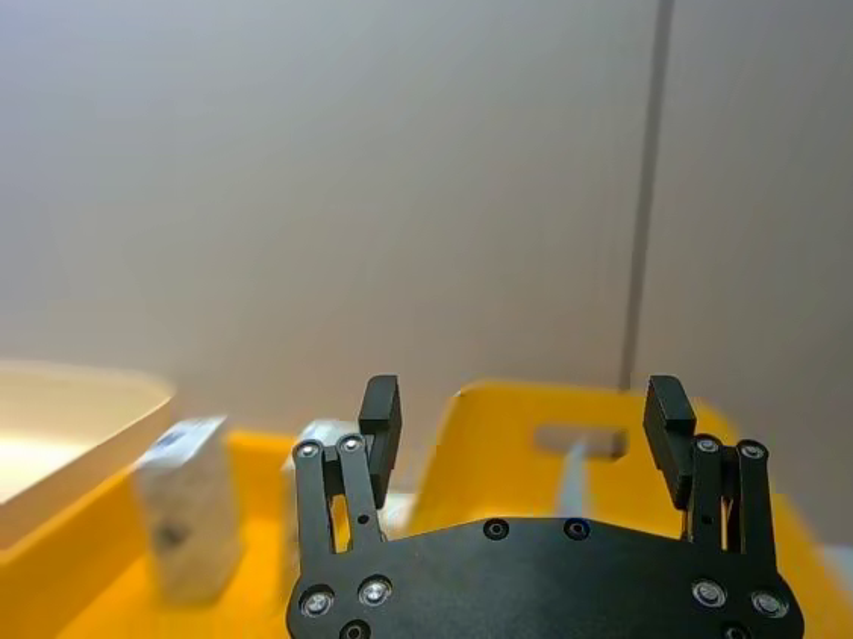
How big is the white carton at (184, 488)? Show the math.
True size ≈ 11.1 cm
Edge pixels: (176, 425), (200, 600)
Apparent size = sqrt((200 - 176)^2 + (600 - 425)^2) = 177 px
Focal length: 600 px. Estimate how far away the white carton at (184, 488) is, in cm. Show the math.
Distance from the camera = focal length * true size / apparent size = 600 * 11.1 / 177 = 37.6 cm
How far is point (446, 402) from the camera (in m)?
0.512
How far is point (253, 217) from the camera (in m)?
0.503
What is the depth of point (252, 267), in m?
0.512
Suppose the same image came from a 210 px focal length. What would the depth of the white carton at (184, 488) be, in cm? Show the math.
Distance from the camera = focal length * true size / apparent size = 210 * 11.1 / 177 = 13.2 cm
